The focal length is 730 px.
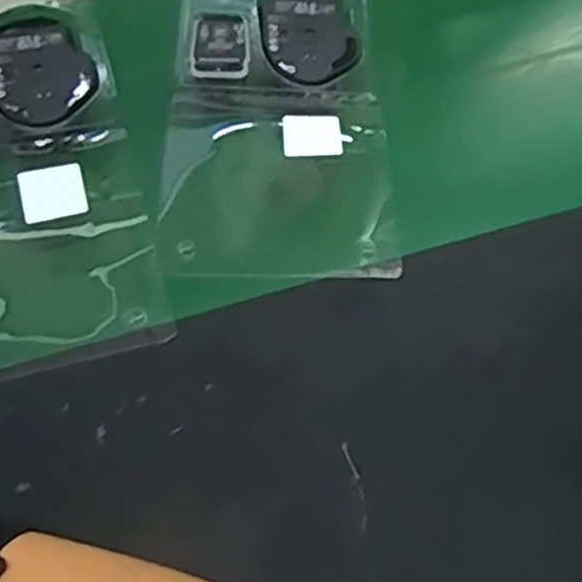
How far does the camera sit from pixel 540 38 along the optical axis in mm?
685

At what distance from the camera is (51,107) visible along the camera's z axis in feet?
1.789

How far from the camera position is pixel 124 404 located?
43.3 cm

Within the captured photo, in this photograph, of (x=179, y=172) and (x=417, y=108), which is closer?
(x=179, y=172)

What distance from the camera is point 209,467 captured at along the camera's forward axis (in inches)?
17.57

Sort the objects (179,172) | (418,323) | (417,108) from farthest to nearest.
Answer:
1. (417,108)
2. (179,172)
3. (418,323)

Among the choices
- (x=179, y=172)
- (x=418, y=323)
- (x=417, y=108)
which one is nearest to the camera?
(x=418, y=323)

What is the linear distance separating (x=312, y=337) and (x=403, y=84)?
11.88 inches

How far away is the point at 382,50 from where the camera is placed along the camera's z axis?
0.654 meters

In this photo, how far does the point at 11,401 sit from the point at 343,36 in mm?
368

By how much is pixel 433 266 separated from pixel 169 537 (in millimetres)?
234

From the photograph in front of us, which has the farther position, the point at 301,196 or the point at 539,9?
the point at 539,9

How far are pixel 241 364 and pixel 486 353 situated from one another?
0.156m

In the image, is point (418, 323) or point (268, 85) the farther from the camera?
point (268, 85)

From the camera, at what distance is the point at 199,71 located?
0.564 metres

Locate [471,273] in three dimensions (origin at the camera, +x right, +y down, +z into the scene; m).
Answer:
(0.118, -0.011, 0.471)

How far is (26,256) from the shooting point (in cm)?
49.6

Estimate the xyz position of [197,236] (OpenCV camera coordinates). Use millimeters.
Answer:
(-65, -38, 516)

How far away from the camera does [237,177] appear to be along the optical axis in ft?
1.711

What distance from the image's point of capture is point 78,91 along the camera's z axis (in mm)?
555

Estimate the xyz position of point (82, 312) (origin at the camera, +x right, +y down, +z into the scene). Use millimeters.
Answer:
(-138, 14, 495)

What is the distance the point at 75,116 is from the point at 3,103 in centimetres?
5.2
